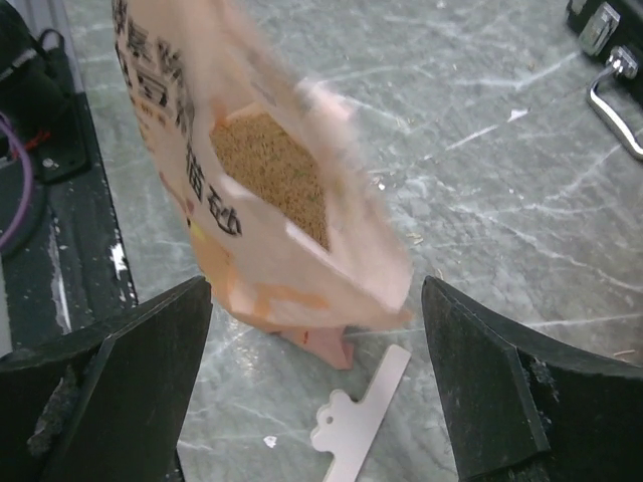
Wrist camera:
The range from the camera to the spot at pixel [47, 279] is 38.0 cm.
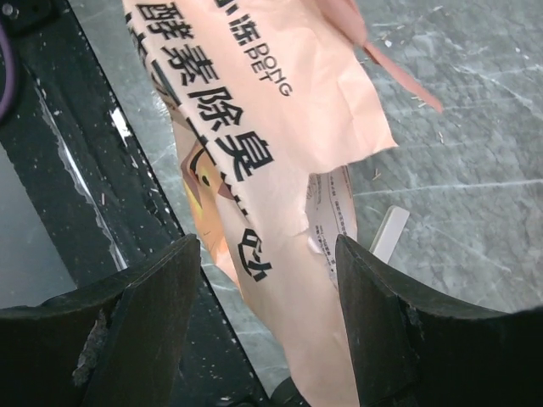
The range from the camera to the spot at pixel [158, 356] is 10.1 cm.
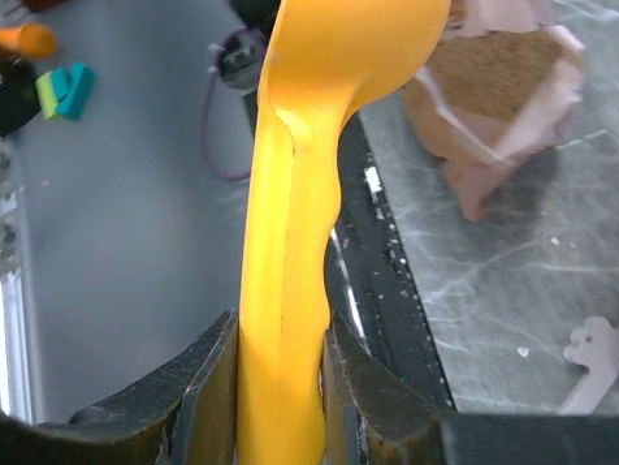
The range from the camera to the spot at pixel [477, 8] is 31.4 cm.
